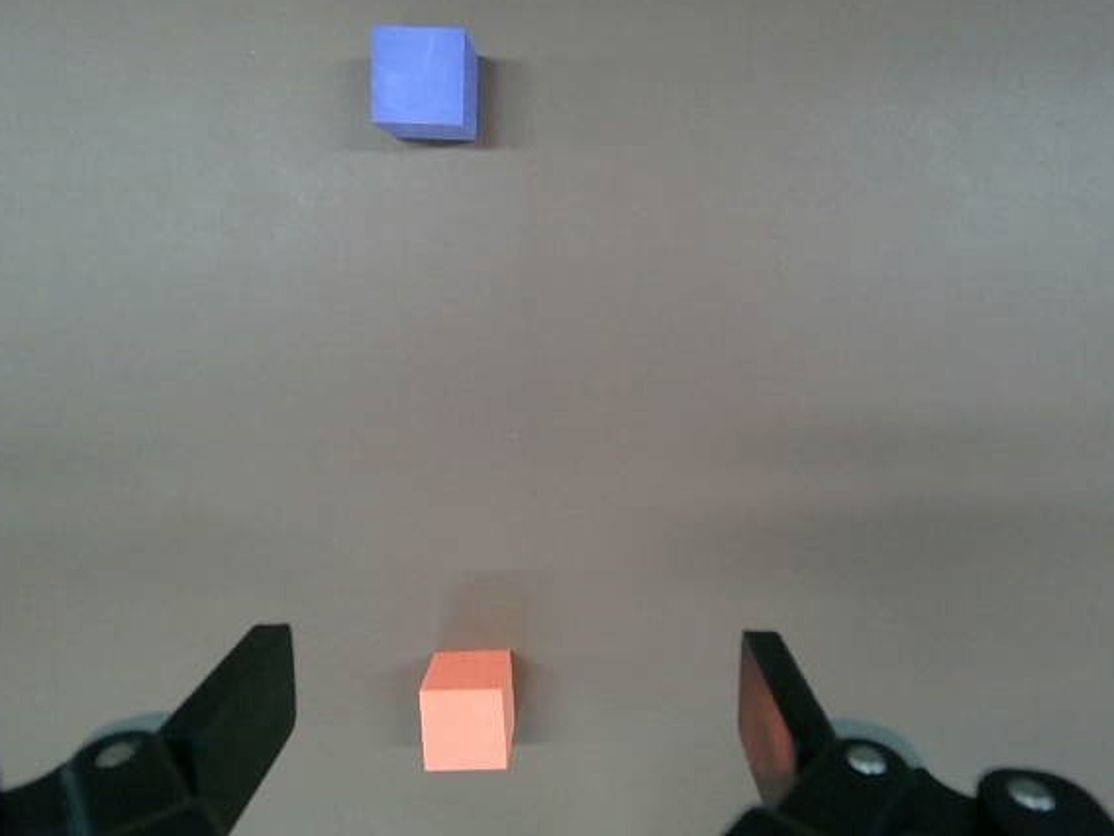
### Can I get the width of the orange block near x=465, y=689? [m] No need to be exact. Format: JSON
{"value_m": 0.07}

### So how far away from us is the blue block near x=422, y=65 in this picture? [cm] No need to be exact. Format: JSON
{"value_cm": 47}

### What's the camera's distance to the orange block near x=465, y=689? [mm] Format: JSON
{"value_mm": 542}

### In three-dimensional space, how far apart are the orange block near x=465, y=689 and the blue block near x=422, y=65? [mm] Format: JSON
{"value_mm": 426}

